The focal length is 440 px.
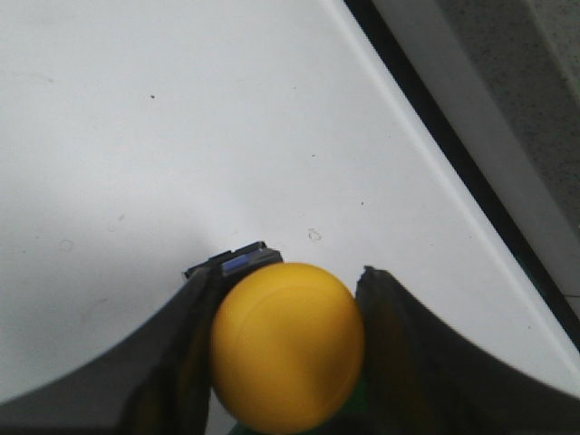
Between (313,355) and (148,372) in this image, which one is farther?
(313,355)

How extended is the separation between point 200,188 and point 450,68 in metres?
0.170

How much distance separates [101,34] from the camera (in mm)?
209

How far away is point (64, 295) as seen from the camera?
19.3cm

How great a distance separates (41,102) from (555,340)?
14.98 inches

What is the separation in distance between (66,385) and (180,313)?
29mm

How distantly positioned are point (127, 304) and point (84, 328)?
20mm

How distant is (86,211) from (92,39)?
80 millimetres

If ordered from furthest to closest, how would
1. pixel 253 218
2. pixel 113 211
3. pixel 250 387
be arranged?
pixel 253 218 > pixel 113 211 > pixel 250 387

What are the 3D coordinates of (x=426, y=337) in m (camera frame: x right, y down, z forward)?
(0.026, 0.027, 0.085)

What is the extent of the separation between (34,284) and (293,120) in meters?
0.151

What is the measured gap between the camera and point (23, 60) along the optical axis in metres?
0.193

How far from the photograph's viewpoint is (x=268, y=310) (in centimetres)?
10.3

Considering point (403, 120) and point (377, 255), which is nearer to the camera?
point (377, 255)

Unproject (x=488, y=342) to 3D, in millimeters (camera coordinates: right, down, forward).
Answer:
(138, 101, 313)

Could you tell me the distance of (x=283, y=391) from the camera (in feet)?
0.327

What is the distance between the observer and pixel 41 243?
0.626ft

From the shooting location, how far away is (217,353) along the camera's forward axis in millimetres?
103

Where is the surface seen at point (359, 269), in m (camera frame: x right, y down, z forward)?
(0.041, 0.043, 0.267)

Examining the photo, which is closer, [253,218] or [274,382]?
[274,382]

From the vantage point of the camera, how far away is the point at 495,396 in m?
0.067

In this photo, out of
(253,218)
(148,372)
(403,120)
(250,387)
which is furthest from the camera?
(403,120)

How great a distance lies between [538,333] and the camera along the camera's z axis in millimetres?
339
